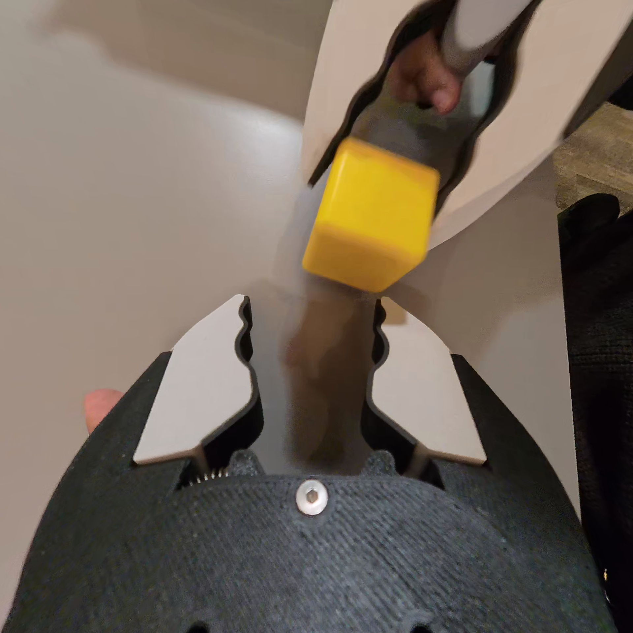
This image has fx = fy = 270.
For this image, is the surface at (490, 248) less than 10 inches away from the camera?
yep
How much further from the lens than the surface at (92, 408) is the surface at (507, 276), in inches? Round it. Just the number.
4
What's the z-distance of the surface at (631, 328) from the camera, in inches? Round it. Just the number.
8
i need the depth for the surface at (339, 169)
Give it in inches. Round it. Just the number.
4
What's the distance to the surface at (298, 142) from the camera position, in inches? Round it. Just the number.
7
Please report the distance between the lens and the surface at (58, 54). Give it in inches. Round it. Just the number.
6
